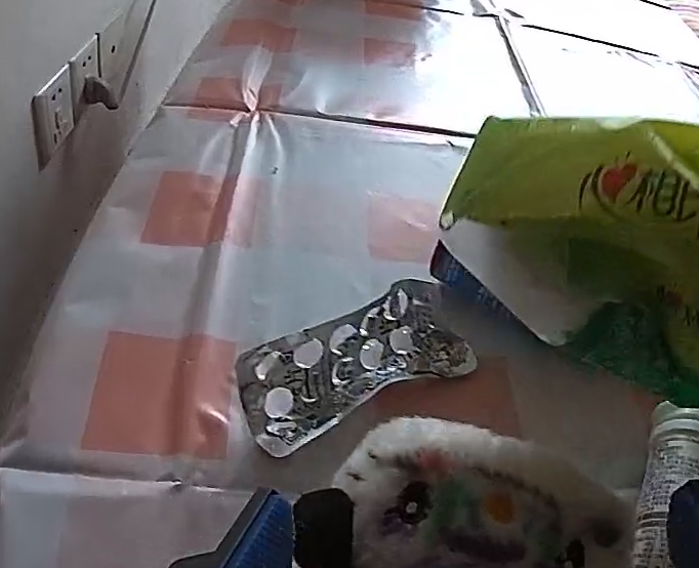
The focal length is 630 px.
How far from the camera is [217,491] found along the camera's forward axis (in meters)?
0.20

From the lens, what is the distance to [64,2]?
59.6 cm

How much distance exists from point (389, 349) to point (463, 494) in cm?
9.7

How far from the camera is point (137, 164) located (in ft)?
1.09

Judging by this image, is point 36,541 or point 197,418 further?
point 197,418

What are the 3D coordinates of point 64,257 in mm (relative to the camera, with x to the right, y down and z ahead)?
(-357, -36, 727)

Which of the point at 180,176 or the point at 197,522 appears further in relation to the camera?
the point at 180,176

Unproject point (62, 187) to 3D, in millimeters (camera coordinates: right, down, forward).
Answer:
(-348, -117, 694)

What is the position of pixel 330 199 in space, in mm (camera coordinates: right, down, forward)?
(-11, -44, 328)

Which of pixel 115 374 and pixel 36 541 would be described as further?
pixel 115 374

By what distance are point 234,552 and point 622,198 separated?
0.11 m

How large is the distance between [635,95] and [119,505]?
0.51m

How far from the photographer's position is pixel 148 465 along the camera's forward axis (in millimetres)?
207

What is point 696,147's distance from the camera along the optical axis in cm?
12.2

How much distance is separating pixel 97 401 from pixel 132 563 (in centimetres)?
6.6

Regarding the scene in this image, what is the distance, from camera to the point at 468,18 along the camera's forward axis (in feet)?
1.85

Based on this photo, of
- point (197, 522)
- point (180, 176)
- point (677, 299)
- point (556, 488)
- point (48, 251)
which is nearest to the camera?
point (677, 299)

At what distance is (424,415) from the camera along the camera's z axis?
23.7cm

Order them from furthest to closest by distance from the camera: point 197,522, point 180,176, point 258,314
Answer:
point 180,176, point 258,314, point 197,522

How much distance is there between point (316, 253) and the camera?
296mm

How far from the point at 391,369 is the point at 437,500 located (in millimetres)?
90

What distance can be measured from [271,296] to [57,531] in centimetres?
13.4

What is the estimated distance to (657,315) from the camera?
0.14m
